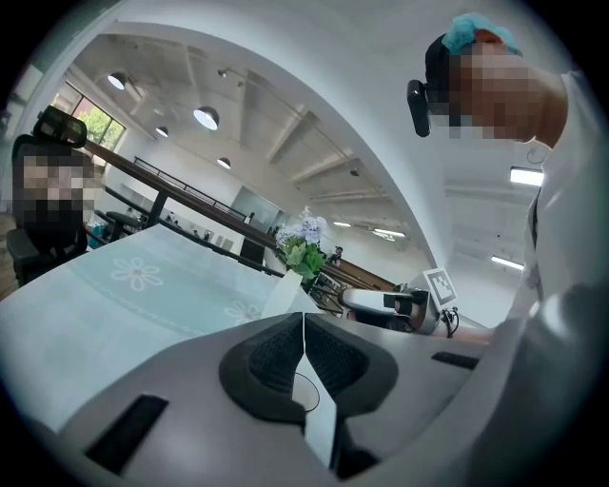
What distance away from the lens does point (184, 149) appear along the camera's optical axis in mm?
3919

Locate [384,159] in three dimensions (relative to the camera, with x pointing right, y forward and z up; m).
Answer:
(0.860, 1.287, 0.888)

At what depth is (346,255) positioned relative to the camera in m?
5.576

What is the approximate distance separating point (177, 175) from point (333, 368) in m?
6.708

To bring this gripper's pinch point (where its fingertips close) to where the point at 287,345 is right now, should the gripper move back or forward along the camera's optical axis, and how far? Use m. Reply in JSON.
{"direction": "back", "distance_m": 0.026}

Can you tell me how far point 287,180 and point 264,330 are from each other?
20.395 feet

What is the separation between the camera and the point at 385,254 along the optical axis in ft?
16.197

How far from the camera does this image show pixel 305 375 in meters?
0.308

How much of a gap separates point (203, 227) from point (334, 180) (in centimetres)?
493.1

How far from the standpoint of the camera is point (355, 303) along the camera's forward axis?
18.7 cm

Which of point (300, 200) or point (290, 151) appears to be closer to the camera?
point (290, 151)

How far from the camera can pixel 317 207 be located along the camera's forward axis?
5.805 m

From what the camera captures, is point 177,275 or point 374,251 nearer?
point 177,275

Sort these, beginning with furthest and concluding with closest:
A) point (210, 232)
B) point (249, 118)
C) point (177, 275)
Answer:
point (210, 232), point (249, 118), point (177, 275)

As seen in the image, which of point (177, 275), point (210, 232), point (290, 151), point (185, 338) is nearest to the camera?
point (185, 338)

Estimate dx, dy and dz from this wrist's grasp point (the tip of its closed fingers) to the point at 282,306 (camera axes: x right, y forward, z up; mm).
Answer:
(-78, 330, -155)

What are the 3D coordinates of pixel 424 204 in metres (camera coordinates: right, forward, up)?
(1.932, 1.865, 0.604)

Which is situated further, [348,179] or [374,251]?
[374,251]

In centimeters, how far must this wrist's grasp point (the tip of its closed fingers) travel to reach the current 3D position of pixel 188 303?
41.3

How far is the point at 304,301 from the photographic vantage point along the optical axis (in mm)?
865

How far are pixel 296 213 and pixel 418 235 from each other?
455.1 centimetres

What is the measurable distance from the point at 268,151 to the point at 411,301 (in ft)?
18.795

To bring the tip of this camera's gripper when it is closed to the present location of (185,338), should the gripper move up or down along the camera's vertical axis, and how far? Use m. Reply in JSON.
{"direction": "down", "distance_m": 0.156}

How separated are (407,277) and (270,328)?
560.6cm

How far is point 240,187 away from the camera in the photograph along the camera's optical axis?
5298 millimetres

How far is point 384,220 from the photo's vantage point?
4606 mm

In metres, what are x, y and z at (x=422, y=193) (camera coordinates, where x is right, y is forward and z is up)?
(1.842, 1.792, 0.762)
